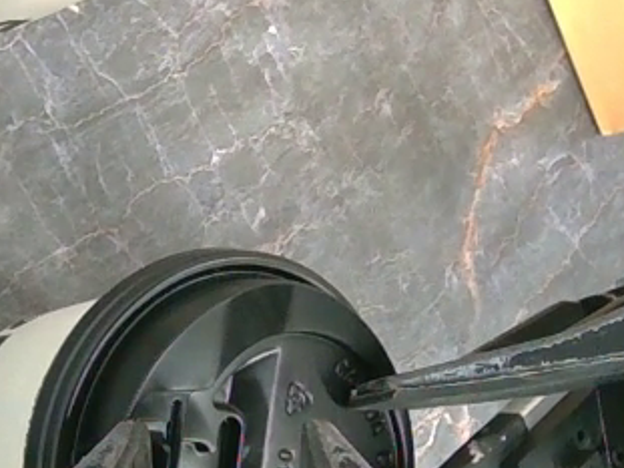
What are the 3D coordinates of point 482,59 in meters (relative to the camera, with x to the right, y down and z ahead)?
(0.075, -0.077, 0.409)

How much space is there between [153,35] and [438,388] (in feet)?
0.57

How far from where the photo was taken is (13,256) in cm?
25.9

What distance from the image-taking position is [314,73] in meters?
0.34

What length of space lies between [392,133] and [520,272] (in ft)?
0.33

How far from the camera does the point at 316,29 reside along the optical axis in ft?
1.13

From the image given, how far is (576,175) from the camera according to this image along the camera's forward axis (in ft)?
1.48

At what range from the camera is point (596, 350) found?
17.4 cm

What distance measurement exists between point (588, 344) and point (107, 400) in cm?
9.4

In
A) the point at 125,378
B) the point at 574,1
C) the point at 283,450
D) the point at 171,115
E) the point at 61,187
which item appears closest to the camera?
the point at 125,378

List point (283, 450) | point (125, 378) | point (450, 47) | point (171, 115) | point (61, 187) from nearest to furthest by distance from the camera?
point (125, 378) → point (283, 450) → point (61, 187) → point (171, 115) → point (450, 47)

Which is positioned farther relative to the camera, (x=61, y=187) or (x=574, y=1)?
(x=574, y=1)

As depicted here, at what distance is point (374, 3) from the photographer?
14.46 inches

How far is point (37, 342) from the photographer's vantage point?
201 millimetres

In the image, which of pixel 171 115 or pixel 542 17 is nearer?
pixel 171 115

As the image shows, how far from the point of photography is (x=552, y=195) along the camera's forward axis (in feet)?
1.43

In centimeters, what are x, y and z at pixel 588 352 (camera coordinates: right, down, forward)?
(5.4, 2.4, 17.4)

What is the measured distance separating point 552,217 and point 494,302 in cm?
6.0

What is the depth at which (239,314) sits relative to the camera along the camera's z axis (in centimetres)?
16.5

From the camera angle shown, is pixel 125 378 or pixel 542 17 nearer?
pixel 125 378

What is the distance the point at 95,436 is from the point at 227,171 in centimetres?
17.7

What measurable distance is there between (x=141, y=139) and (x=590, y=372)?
172 mm

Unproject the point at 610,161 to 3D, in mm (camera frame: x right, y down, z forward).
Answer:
(153, -36, 470)
